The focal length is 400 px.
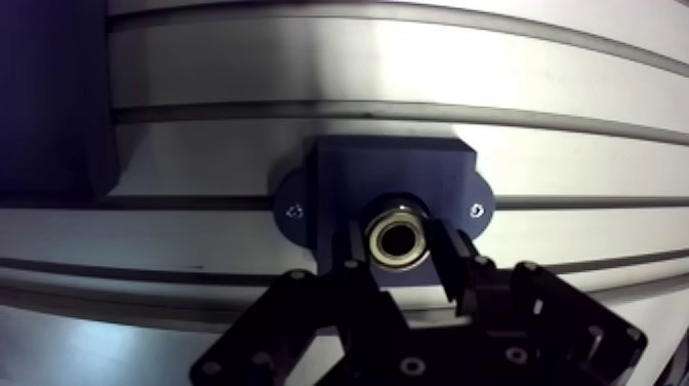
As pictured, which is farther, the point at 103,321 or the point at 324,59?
the point at 103,321

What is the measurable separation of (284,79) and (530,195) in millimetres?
155

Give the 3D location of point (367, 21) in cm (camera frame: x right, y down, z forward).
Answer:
(1.8, -8.2, 17.1)

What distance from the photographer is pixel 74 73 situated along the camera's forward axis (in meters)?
0.167

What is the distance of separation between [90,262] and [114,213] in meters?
0.045

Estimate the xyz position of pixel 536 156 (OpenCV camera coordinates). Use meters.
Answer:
(0.117, -0.023, 0.201)

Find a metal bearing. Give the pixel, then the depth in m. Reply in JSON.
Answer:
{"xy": [400, 217], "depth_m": 0.174}

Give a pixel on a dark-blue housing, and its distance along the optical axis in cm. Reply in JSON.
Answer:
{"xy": [396, 169], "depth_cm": 17.7}

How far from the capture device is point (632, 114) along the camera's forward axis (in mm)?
191

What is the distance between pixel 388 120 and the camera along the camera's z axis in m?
0.191

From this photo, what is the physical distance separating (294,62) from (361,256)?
96 mm

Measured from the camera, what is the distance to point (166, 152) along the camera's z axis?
0.193 m

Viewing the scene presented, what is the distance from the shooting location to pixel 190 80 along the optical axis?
0.179 m

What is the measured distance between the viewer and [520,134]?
19.6 cm

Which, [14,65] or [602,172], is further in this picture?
[602,172]

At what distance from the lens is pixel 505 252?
0.223m

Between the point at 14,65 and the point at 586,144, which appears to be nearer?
the point at 14,65

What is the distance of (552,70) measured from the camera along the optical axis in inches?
7.13

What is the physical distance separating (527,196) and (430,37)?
11.0cm
